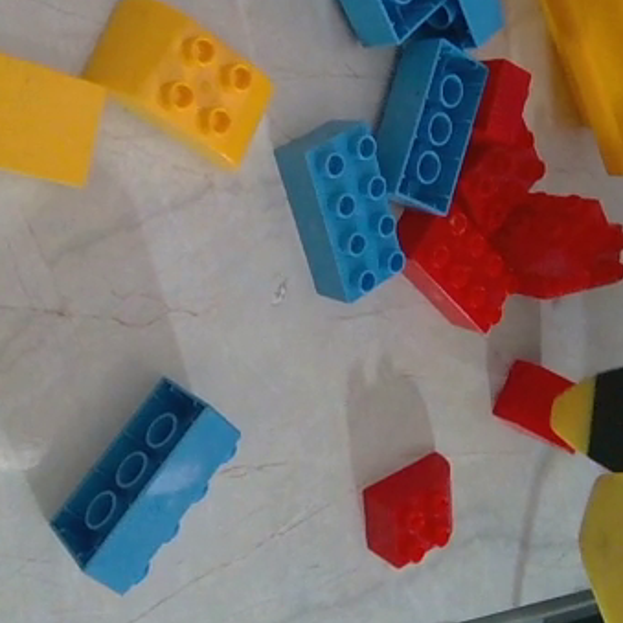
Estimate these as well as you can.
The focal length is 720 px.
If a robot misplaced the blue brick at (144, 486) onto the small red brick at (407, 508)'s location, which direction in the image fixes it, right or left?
left

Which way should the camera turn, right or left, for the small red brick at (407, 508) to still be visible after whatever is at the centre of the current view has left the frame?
right

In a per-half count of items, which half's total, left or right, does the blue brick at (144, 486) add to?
left

